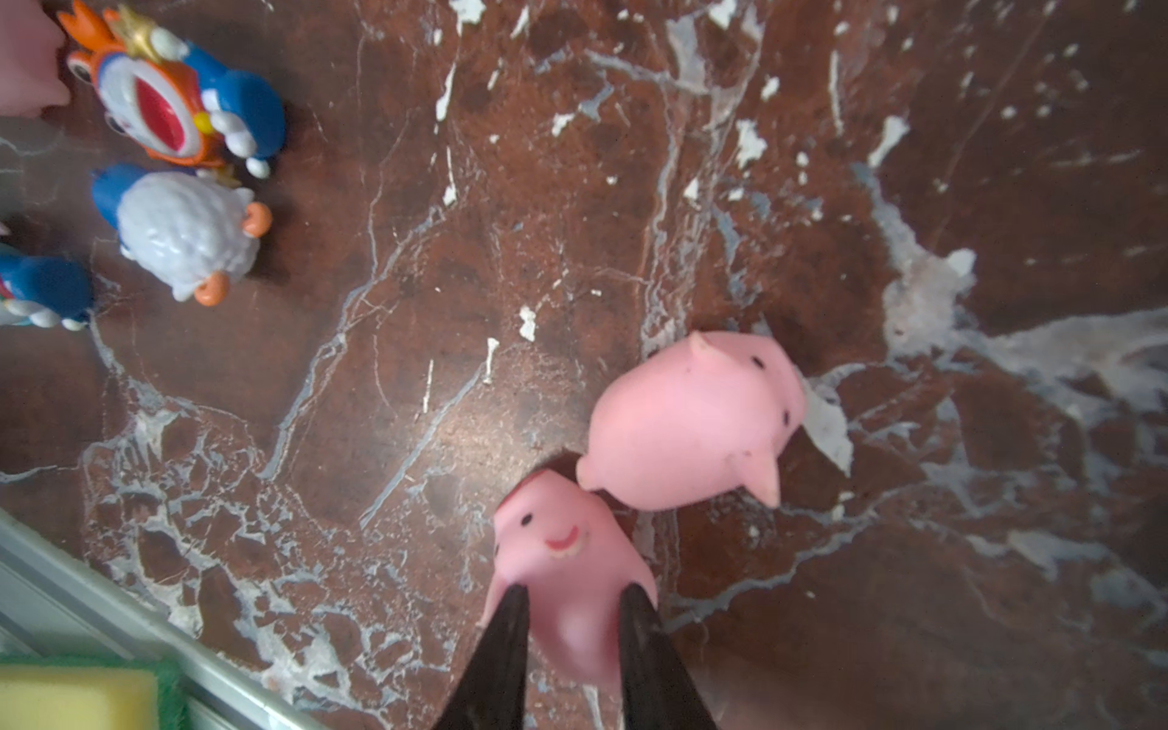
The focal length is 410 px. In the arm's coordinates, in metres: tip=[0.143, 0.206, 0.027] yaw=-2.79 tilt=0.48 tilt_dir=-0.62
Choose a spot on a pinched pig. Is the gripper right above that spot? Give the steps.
Pinched pig: at (555, 536)
Where the gripper would land: (564, 602)
Gap right in the image ≈ -0.002 m
Gap up in the image ≈ 0.016 m
Image right, in the arm's axes = (cos(yaw), sin(yaw)) = (cos(-2.79), sin(-2.79)) = (-0.939, -0.344)
Image up, in the arm's axes = (-sin(yaw), cos(yaw)) = (0.344, -0.939)
Move = gap right × image right + gap up × image up = -0.002 × (-0.939, -0.344) + 0.016 × (0.344, -0.939) = (0.007, -0.014) m
Goal = tip + move = (0.143, 0.206) + (0.007, -0.014) = (0.150, 0.192) m
Length of the move = √(0.007² + (-0.014)²) = 0.016 m
Lined up (within 0.02 m)? 0.016 < 0.02, so yes
